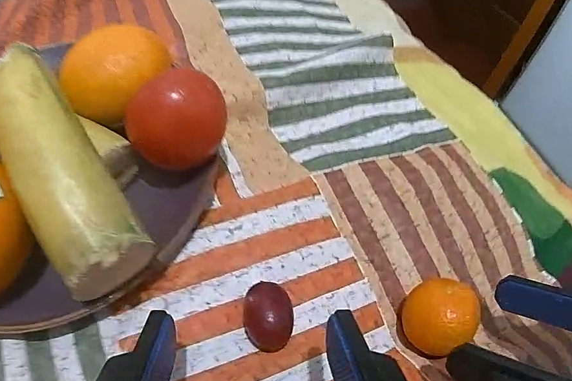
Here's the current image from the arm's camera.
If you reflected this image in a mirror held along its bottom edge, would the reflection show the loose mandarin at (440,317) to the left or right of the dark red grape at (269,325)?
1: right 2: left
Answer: 1
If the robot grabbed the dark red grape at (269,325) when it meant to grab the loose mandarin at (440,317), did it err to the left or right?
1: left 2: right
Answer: 1
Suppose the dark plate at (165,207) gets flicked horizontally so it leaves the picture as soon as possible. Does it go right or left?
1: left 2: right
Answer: 1
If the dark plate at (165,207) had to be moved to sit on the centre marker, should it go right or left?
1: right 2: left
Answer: 1
